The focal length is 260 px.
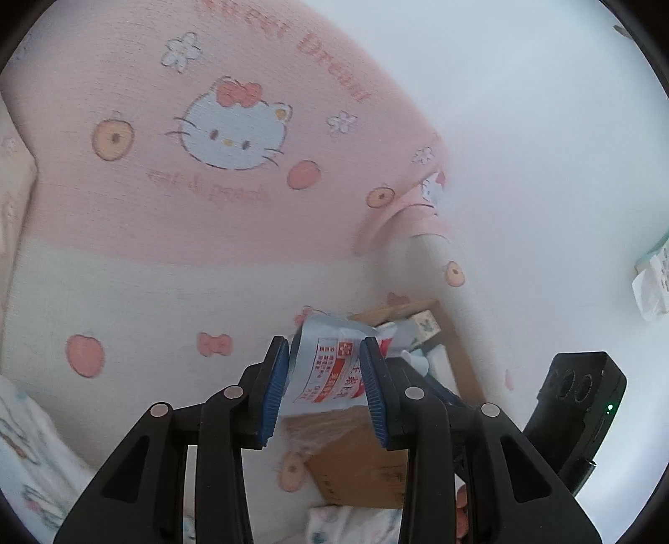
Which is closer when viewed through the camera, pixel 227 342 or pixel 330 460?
pixel 330 460

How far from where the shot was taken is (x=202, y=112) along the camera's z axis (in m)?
0.273

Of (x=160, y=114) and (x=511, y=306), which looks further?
(x=511, y=306)

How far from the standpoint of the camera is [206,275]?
15.09 inches

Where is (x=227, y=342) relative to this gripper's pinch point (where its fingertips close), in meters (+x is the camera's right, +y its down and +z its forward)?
(-0.148, 0.059, 0.221)

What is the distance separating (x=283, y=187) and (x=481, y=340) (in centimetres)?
48.2

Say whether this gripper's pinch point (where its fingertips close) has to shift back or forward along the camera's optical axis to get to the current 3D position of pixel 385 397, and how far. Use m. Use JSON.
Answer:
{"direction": "back", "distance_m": 0.054}

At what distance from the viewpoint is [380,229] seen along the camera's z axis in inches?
23.22

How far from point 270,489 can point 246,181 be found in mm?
475

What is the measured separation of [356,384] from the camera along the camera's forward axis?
0.135 m

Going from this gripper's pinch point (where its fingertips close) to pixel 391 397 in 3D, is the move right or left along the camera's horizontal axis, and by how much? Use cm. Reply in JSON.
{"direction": "right", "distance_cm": 2.1}

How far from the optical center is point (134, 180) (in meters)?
0.278

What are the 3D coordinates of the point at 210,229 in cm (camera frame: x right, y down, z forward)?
(-19.9, -8.4, 39.9)

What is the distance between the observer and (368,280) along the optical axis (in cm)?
60.9

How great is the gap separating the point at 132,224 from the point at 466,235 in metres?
0.712

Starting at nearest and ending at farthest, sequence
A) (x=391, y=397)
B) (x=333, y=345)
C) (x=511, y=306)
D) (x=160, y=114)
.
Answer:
(x=391, y=397) < (x=333, y=345) < (x=160, y=114) < (x=511, y=306)

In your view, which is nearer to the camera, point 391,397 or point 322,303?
point 391,397

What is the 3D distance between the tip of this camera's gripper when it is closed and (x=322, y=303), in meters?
0.396

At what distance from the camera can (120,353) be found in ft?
0.765

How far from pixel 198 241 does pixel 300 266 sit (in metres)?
0.223

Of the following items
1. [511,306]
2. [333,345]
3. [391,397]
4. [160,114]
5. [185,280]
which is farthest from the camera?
[511,306]

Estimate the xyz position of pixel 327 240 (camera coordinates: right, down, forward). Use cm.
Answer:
(0.0, -8.4, 56.4)

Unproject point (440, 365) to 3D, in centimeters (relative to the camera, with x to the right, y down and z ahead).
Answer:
(20.1, 15.3, 40.7)

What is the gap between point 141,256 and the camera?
1.024 ft

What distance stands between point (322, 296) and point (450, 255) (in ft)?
0.941

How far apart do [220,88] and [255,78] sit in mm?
52

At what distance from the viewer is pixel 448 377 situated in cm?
41.5
